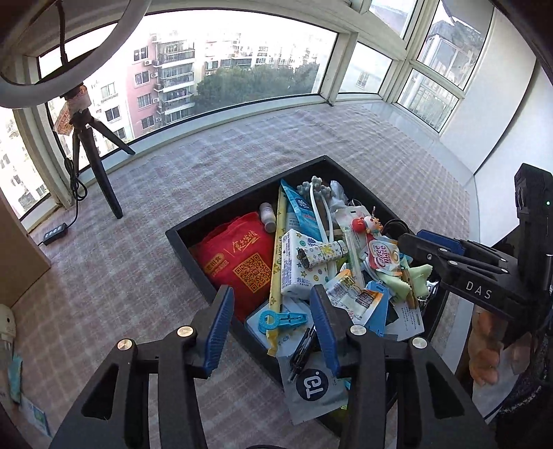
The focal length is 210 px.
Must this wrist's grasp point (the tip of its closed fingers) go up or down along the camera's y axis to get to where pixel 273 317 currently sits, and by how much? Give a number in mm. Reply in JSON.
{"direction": "down", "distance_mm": 45}

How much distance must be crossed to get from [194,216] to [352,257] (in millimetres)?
205

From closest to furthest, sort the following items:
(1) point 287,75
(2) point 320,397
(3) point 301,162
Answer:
(2) point 320,397 < (3) point 301,162 < (1) point 287,75

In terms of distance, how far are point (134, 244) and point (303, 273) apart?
241 mm

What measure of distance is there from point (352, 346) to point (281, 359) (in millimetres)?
136

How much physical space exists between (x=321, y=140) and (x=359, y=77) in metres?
0.648

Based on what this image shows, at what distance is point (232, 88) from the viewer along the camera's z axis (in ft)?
1.451

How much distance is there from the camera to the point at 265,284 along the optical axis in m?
0.227

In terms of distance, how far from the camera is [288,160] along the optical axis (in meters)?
0.424

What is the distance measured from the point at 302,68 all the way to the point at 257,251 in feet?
2.085

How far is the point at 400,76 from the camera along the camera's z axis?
84.7cm

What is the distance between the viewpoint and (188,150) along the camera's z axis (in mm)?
392

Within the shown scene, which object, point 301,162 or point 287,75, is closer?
point 301,162

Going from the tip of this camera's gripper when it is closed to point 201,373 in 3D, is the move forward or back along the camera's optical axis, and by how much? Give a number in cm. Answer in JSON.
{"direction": "back", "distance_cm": 6.9}

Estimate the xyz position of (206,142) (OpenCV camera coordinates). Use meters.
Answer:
(-0.145, -0.198, 0.412)

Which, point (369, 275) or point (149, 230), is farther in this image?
point (149, 230)

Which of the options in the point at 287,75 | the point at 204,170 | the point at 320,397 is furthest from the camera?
the point at 287,75

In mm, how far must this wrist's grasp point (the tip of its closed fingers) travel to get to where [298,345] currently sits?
94

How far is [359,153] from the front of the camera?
0.506 meters

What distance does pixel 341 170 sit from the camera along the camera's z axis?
361 mm

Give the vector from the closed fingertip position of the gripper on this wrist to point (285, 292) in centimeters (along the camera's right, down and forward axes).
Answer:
(1.3, 2.4, 7.8)

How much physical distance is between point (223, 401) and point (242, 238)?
0.198 metres

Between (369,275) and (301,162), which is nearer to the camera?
(369,275)

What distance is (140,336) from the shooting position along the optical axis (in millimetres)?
199

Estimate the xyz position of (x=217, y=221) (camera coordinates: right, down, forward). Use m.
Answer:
(-0.074, -0.017, 0.275)

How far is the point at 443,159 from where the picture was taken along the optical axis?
2.331ft

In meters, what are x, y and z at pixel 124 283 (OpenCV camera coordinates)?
(-0.200, 0.066, 0.230)
